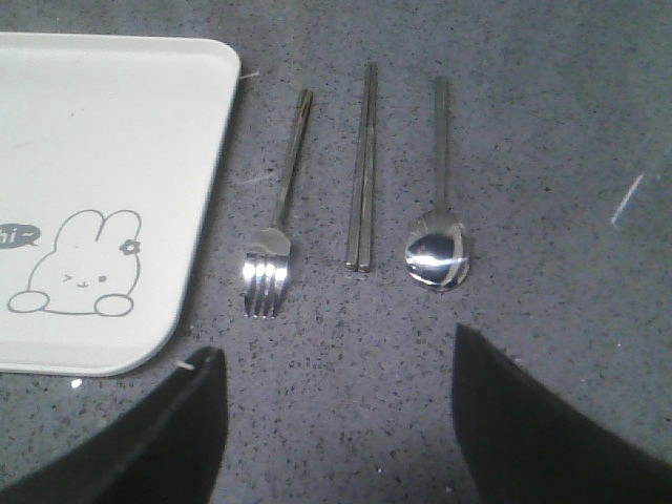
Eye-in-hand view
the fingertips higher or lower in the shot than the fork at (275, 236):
Lower.
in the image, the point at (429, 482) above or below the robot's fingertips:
Below.
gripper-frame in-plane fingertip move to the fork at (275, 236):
0.038 metres to the left / 0.033 metres down.
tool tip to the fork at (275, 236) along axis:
0.184 metres.
